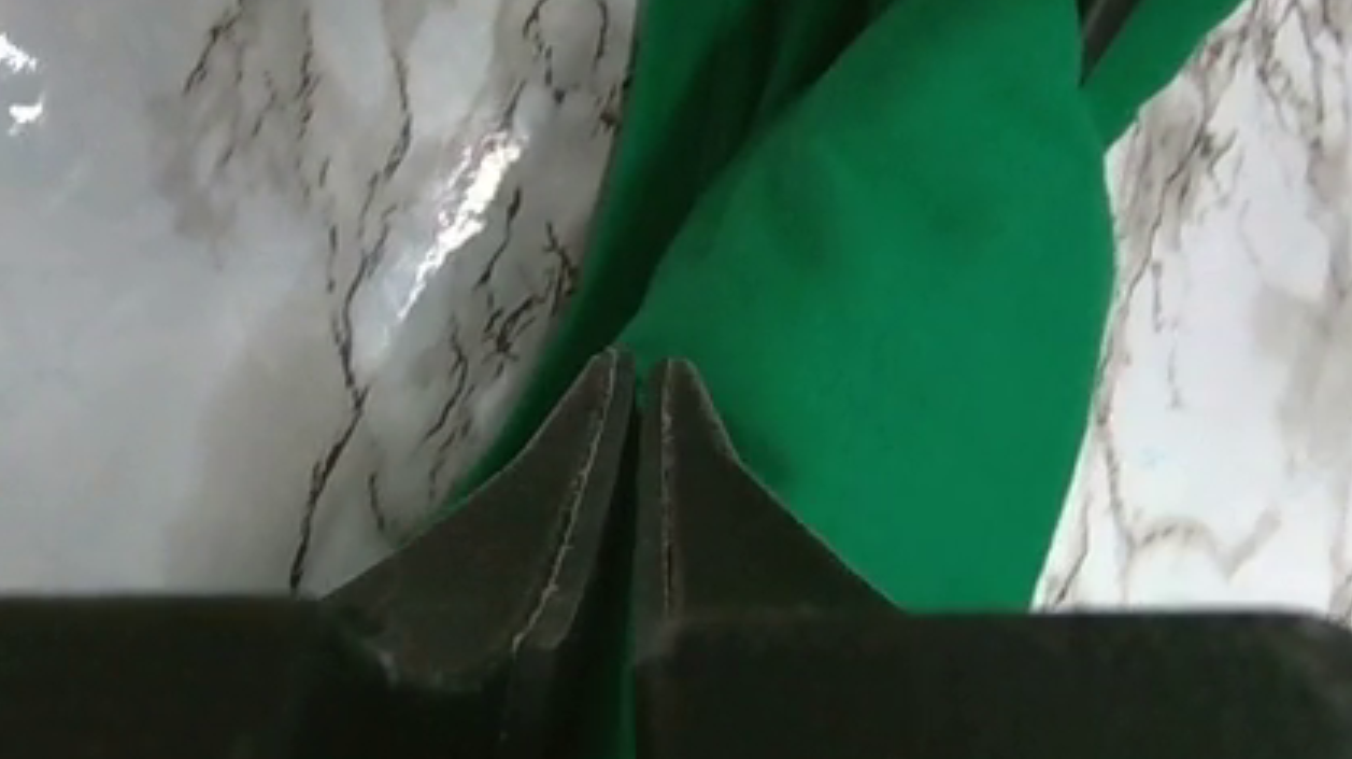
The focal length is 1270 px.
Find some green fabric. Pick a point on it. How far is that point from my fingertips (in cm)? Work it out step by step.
Where the fingertips would meet: at (641, 388), depth ≈ 14.9 cm
Green fabric: at (856, 205), depth ≈ 15.7 cm
Ahead = object depth - fingertip depth = 15.7 - 14.9 = 0.8 cm
Right of the fingertips ≈ 2.6 cm
Down from the fingertips ≈ -2.2 cm
Straight-line distance = √(ahead² + right² + down²) = √(0.8² + 2.6² + (-2.2)²) = 3.5 cm
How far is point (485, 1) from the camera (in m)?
0.193
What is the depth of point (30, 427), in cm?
15.7
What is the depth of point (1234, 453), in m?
0.295
